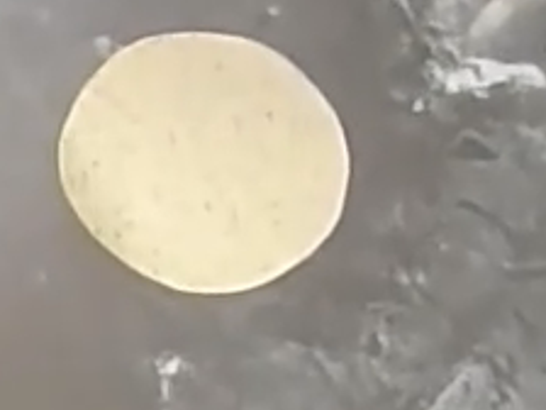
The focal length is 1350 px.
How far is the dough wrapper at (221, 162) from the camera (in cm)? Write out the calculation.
Opposite edges: (57, 162), (350, 162)
True size ≈ 13.4 cm
Size in the image = 350 - 57 = 293 px
Depth = focal length · true size / size in the image = 1350 · 13.4 / 293 = 61.7 cm
